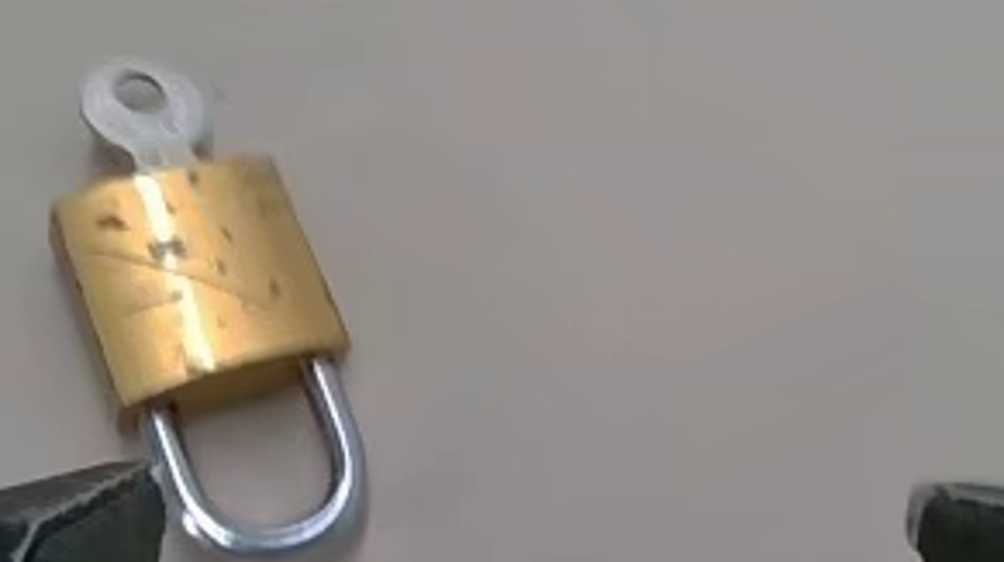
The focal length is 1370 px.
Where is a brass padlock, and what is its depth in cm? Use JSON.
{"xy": [205, 301], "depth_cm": 13.3}
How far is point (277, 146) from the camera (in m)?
0.15
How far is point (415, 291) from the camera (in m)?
0.15
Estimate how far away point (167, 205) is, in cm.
13.7
